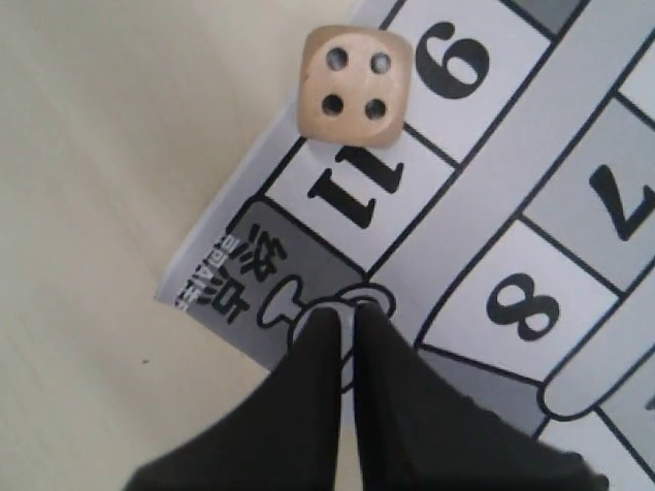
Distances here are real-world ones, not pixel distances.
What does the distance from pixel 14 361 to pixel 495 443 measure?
18.0 centimetres

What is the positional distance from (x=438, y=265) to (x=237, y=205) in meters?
0.070

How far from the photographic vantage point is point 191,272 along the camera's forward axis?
174mm

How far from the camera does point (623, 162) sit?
0.529 ft

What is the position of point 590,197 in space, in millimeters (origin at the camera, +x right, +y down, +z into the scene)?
(84, -15, 164)

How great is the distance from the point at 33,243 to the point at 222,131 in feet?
0.249

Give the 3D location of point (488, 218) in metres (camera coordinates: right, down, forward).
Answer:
(0.053, -0.009, 0.167)

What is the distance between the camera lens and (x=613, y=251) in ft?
0.549

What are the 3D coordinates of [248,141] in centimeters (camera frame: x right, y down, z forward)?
(-2.6, -3.4, 16.4)

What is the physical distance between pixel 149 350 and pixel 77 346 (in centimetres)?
2.5

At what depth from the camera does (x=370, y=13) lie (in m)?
0.155

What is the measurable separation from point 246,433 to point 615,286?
0.486 feet

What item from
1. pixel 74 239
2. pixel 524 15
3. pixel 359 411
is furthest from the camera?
pixel 74 239

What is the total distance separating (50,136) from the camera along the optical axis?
166mm

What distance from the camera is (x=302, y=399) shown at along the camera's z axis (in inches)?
3.00

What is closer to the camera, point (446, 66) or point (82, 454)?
point (446, 66)

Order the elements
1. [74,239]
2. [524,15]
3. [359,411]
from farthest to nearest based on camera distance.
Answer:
[74,239], [524,15], [359,411]

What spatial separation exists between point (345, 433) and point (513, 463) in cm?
14.0

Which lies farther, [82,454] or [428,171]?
[82,454]

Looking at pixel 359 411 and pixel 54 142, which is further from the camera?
pixel 54 142

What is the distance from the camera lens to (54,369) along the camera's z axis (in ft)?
0.605

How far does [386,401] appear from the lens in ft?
0.247

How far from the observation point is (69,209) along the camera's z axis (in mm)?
171
